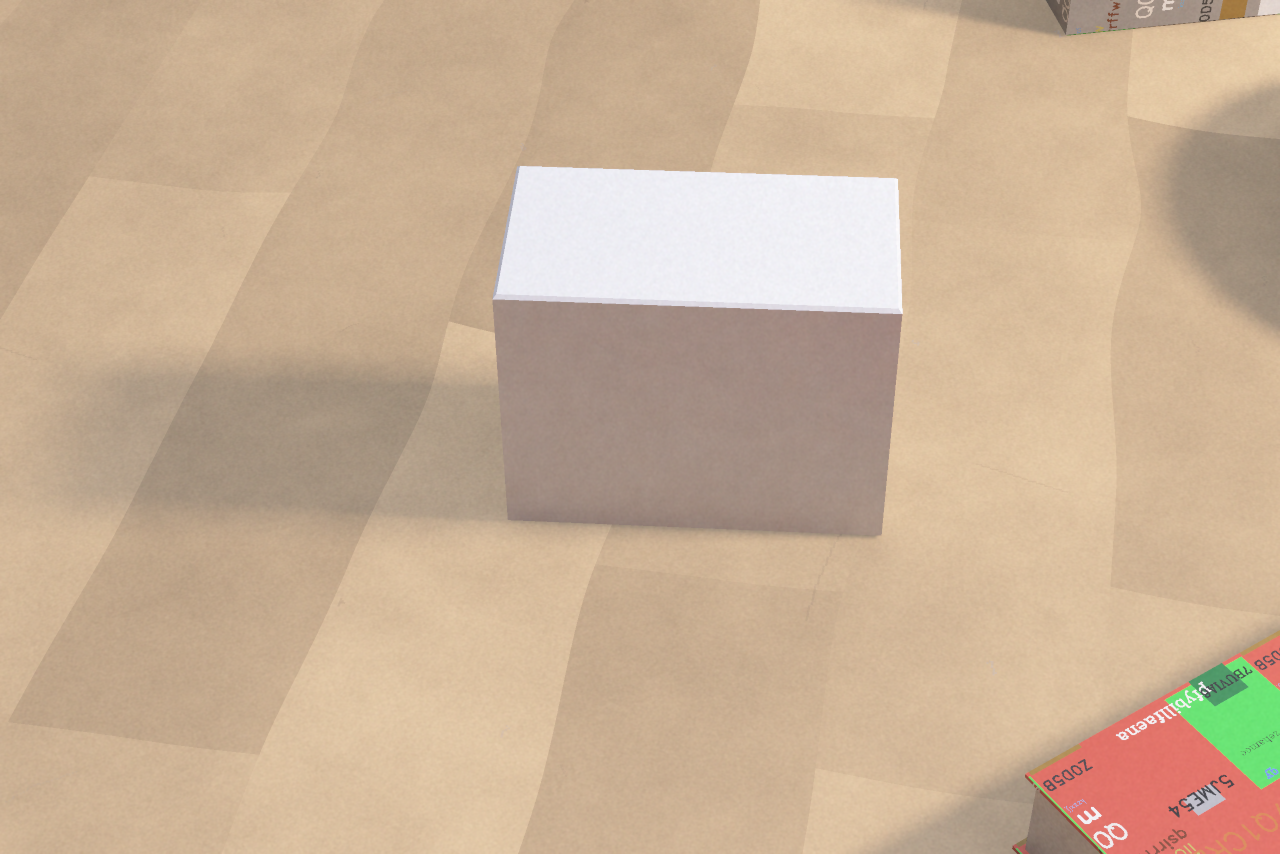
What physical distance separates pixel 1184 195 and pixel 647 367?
0.654 ft

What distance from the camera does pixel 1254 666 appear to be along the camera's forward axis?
1.428 ft

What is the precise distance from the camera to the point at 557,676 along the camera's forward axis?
1.529 feet

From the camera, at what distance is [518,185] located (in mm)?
484

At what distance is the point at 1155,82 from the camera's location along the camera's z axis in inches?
24.88

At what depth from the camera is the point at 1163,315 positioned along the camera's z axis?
554 millimetres

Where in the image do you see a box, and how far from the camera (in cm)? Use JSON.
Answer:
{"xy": [698, 348], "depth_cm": 46.1}

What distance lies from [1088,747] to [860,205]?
130 mm

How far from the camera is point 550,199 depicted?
0.48 m

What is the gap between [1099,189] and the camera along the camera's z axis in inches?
23.37

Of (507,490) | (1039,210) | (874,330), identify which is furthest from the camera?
(1039,210)

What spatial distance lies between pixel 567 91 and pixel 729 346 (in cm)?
19.3

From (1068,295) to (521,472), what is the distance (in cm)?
16.0

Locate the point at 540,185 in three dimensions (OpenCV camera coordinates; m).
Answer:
(-0.022, -0.054, 0.484)

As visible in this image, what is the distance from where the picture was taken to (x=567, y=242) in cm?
46.9

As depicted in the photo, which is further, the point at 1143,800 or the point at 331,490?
the point at 331,490

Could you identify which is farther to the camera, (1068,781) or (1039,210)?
(1039,210)

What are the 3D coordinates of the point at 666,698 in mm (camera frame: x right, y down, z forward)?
(6, 58, 461)
